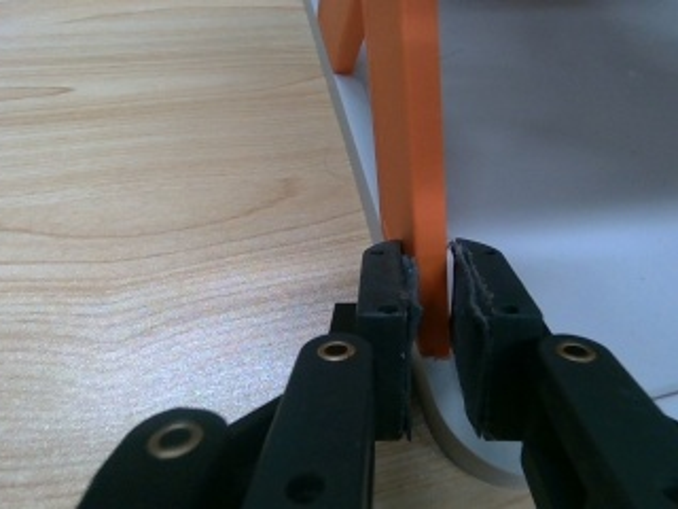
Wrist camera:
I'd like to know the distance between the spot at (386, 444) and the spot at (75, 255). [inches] 3.8 in
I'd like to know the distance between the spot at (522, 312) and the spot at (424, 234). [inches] 0.8 in
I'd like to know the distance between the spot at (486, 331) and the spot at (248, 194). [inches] 3.8 in
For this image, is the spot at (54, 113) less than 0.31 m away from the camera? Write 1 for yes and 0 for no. 1
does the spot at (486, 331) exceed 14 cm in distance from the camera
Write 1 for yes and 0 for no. 0
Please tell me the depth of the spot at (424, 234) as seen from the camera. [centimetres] 8.0 cm
